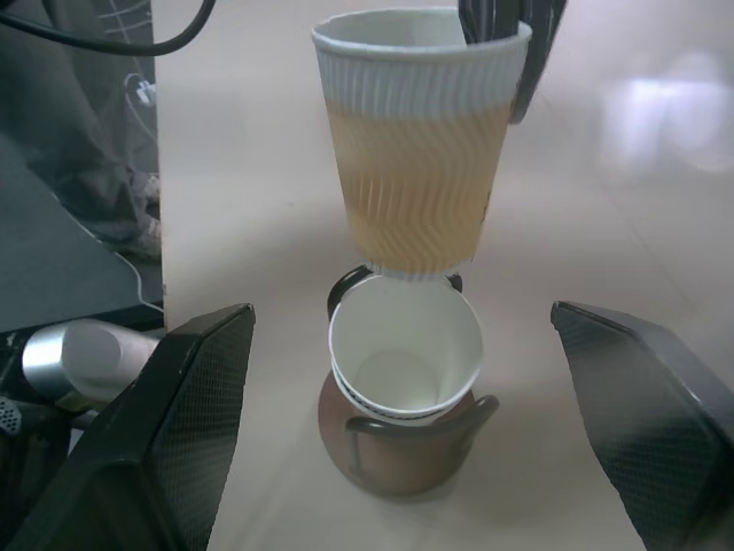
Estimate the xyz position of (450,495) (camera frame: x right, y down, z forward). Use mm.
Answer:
(52, 131, 272)

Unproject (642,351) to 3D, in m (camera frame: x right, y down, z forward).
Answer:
(0.044, 0.012, 0.071)

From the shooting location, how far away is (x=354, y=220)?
17.2cm

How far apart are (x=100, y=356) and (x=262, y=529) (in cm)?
27.6

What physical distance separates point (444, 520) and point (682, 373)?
0.782 feet

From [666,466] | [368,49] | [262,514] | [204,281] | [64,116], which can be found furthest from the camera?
[64,116]

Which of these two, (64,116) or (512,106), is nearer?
(512,106)

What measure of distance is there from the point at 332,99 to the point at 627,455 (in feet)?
0.401

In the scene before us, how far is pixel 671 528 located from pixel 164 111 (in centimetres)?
48.7

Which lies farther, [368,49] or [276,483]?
[276,483]

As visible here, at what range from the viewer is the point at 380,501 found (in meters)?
0.272

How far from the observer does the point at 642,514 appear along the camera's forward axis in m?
0.071

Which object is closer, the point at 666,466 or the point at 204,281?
the point at 666,466

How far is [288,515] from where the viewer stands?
269 mm

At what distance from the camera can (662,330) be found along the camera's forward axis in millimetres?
75

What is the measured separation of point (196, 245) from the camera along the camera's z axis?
0.364 metres

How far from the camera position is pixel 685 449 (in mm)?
62

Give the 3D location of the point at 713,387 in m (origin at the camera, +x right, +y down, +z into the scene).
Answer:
(0.050, 0.016, 0.064)

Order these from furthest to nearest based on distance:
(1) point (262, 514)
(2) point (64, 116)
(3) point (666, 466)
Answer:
1. (2) point (64, 116)
2. (1) point (262, 514)
3. (3) point (666, 466)

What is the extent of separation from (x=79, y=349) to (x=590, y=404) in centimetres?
46.6

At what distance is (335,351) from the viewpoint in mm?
211

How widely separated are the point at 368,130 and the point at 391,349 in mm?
197

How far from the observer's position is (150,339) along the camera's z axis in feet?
1.653
